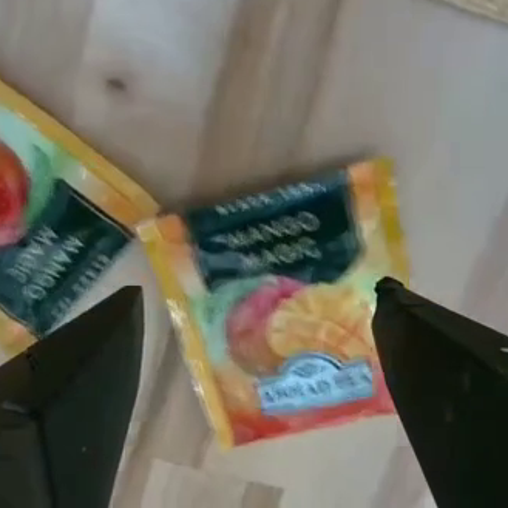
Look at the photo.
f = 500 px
Operator: Tell me how far the end effector's fingertips are from the orange-red mango sachet near (289,323).
1) 3 centimetres
2) 2 centimetres
Robot: 1) 3 centimetres
